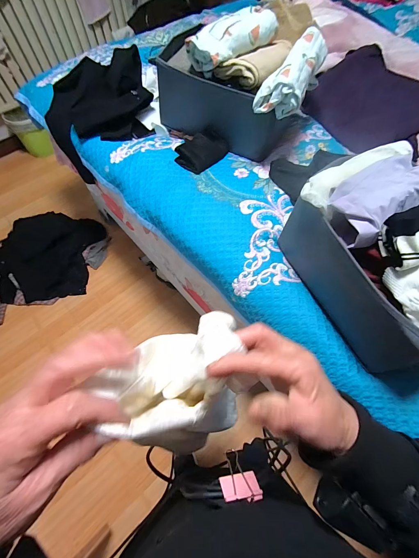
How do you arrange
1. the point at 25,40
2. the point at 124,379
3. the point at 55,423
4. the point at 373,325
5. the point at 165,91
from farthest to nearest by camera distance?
the point at 25,40
the point at 165,91
the point at 373,325
the point at 124,379
the point at 55,423

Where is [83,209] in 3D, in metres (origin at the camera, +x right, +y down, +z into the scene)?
(-0.810, -0.444, 1.688)

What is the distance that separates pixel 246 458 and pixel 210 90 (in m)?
0.85

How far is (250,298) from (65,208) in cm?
155.0

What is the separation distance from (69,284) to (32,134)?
47.73 inches

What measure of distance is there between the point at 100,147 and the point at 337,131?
76.3 centimetres

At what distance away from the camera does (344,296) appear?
50.8 cm

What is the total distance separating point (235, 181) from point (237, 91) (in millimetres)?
226

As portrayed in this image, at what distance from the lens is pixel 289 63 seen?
61.6 centimetres

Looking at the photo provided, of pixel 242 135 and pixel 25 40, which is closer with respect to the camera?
pixel 242 135

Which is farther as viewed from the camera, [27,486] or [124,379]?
[124,379]

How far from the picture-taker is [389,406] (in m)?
0.51

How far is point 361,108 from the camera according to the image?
0.86m

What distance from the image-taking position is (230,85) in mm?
692

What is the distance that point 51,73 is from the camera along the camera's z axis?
3.350ft

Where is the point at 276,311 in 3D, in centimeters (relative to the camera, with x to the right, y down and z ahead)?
(15.4, 7.4, 60.7)

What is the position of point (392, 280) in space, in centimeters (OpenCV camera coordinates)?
(29.3, 0.2, 42.1)

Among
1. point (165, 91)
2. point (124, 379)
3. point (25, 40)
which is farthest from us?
point (25, 40)

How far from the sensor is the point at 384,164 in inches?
19.84

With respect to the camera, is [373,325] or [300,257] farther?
[300,257]

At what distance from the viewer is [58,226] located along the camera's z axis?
1550 millimetres

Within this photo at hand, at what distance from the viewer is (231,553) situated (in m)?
0.29

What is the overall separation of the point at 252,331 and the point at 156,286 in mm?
1214
